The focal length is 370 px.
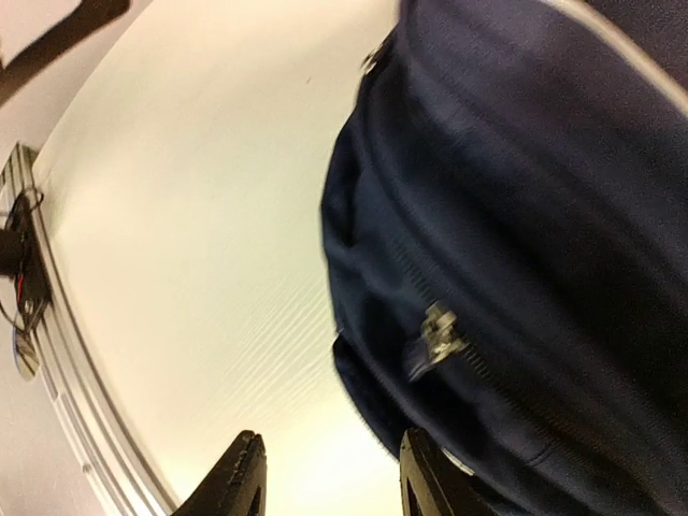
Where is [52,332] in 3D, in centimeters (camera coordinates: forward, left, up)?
(32.6, 31.8, -8.2)

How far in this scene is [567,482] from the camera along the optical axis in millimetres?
84

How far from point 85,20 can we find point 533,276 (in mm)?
142

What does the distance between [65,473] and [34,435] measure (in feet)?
0.270

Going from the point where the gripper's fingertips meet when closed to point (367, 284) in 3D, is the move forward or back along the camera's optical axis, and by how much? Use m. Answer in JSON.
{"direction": "forward", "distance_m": 0.034}

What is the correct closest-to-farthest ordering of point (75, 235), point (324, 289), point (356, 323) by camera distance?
point (356, 323) < point (324, 289) < point (75, 235)

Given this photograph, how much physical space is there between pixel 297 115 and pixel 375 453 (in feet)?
0.802

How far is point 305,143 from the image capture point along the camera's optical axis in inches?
10.26

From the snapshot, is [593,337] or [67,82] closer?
[593,337]

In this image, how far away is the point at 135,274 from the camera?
0.986 feet

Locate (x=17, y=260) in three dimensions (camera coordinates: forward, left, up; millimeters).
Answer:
(345, 399, -2)

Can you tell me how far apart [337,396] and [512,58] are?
0.205 meters

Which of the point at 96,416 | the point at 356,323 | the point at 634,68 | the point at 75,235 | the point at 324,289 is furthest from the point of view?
the point at 75,235

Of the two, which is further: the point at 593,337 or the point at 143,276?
the point at 143,276

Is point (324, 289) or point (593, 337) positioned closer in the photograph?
point (593, 337)

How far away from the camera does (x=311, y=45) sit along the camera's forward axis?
0.276m

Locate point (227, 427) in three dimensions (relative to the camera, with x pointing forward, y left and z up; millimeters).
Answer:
(247, 80, -124)

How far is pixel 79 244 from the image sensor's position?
1.125ft

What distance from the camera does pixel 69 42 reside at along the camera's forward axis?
0.247ft

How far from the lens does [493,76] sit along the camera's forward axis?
0.281 feet

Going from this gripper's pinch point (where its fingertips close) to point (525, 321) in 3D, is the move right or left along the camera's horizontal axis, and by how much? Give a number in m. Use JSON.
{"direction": "right", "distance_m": 0.047}

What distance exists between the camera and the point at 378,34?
0.257 m

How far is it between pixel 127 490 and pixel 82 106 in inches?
18.56

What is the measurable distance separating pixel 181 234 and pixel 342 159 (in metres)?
0.195

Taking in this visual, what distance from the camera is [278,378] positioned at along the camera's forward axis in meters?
0.239

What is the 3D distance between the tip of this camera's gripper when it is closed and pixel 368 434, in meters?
0.134

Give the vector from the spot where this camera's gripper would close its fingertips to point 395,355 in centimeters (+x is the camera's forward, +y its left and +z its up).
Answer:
(2.9, -1.8, 1.8)
